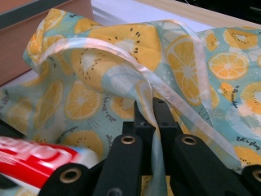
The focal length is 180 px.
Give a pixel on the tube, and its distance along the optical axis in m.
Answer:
(22, 157), 0.109 m

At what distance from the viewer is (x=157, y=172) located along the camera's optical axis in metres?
0.077

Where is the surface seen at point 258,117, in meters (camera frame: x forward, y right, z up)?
(0.193, 0.141, -0.021)

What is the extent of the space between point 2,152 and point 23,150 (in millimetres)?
14

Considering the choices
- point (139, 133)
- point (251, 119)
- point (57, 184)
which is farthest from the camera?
point (251, 119)

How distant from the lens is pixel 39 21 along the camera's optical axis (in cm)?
23.9

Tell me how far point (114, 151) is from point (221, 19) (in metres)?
0.409

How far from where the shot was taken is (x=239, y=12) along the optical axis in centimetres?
155.3

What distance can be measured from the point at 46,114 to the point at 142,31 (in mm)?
145

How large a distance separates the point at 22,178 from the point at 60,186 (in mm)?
74

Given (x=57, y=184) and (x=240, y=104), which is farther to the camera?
(x=240, y=104)

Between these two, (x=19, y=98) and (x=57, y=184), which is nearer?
(x=57, y=184)

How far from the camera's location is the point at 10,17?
0.699 feet

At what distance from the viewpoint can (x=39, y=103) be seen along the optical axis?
0.685ft

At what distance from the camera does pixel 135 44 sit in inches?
5.84

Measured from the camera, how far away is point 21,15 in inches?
8.63

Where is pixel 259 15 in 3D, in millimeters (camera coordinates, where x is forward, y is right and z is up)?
(1582, 1162, 745)

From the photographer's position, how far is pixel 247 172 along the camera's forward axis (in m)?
0.055
